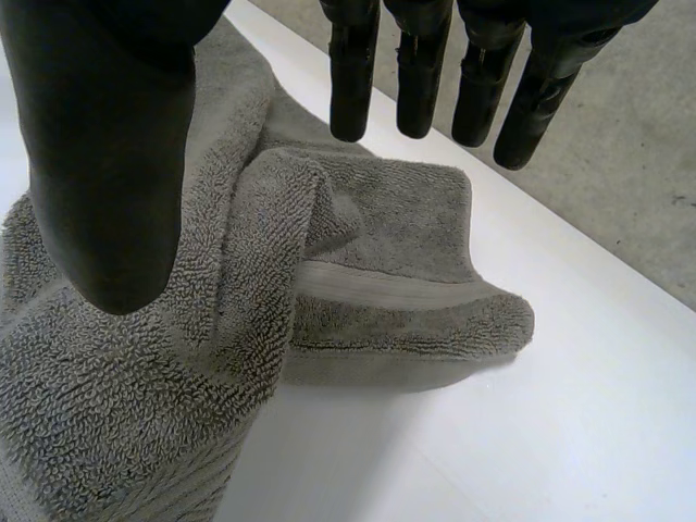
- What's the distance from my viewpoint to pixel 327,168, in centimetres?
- 31.7 centimetres, roughly.
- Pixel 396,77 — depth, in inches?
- Looks like 28.9 inches.
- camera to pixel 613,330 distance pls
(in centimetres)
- The camera is 41.3 centimetres from pixel 613,330.
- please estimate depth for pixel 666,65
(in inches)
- It's about 20.9 inches away.
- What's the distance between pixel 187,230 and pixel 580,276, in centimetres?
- approx 45.2 centimetres
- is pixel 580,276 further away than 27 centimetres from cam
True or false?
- true
